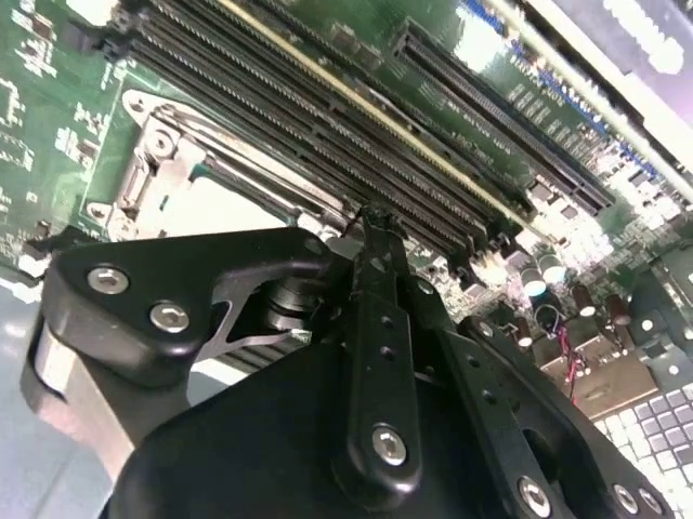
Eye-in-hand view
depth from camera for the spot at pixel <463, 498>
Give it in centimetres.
approximately 6.6 centimetres
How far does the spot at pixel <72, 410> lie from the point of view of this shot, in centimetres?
approximately 7.3 centimetres
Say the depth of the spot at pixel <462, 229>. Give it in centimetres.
approximately 16.0 centimetres
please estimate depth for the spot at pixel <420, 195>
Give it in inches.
approximately 6.0 inches
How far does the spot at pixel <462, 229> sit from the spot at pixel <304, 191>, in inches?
approximately 2.4 inches
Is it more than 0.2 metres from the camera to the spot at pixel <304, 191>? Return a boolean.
false
